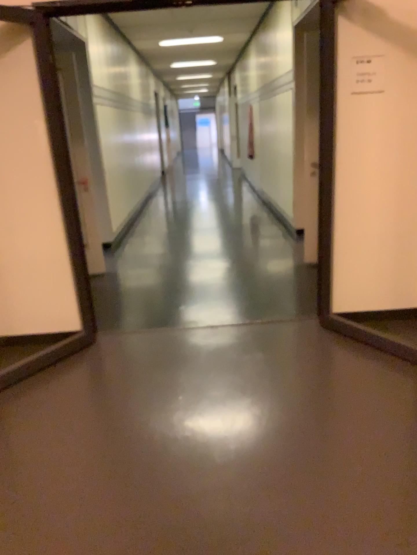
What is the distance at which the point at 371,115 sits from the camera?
2.99 metres

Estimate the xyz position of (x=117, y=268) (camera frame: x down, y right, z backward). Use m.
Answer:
(-0.03, -0.96, -4.99)

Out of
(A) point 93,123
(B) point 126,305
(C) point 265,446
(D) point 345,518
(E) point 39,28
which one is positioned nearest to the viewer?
(D) point 345,518

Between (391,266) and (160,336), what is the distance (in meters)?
1.72

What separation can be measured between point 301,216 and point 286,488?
3.14 metres

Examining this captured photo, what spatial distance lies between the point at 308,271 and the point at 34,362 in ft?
8.71

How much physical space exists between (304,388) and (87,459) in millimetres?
1218

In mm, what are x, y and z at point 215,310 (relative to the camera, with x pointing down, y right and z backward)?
(316, 61, -3826)

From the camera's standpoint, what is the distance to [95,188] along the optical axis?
4957 mm

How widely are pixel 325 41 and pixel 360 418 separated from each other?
2.17 m

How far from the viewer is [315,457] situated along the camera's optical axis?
210 centimetres

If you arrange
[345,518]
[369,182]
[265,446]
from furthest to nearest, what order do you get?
1. [369,182]
2. [265,446]
3. [345,518]

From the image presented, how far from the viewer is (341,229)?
3209mm

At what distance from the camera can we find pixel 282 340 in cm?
325

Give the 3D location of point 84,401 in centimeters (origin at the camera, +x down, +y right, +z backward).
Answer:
(74, -70, -266)

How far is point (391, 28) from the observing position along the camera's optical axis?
9.29ft

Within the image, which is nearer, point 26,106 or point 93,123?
point 26,106

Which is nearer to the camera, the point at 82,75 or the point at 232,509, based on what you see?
the point at 232,509

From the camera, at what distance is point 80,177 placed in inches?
184

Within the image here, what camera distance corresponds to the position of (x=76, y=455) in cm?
222

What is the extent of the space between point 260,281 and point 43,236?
2.02m

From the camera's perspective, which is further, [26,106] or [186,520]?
[26,106]

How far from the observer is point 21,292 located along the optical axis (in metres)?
3.31
